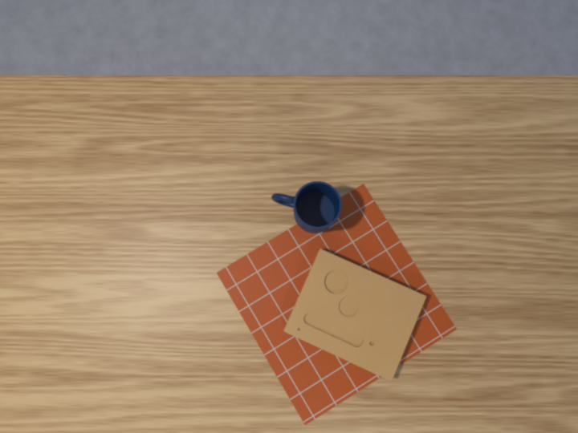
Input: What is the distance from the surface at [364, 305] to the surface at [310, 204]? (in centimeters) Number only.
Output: 18
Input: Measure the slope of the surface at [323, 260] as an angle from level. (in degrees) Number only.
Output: 0
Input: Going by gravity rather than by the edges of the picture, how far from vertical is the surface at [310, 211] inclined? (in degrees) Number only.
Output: 90
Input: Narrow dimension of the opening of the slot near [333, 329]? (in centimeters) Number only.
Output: 2
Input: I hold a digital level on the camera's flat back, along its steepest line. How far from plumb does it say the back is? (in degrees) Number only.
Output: 83
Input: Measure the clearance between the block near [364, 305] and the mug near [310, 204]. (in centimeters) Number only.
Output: 3
